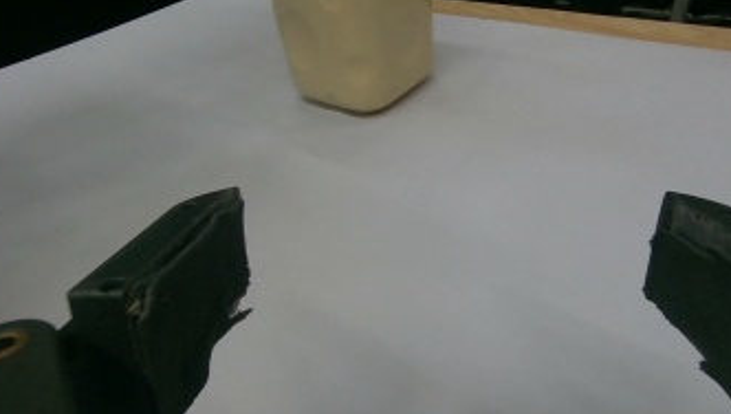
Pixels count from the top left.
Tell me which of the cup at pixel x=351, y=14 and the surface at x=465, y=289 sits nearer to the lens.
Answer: The surface at x=465, y=289 is nearer the lens.
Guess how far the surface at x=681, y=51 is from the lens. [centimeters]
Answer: 32.4 cm from the camera.
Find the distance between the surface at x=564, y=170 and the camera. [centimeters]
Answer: The camera is 24.3 cm from the surface at x=564, y=170.
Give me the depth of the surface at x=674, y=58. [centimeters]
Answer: The depth is 31.7 cm.
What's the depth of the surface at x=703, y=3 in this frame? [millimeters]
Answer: Estimated at 1391 mm.
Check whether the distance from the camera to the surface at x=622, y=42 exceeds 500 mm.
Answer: no
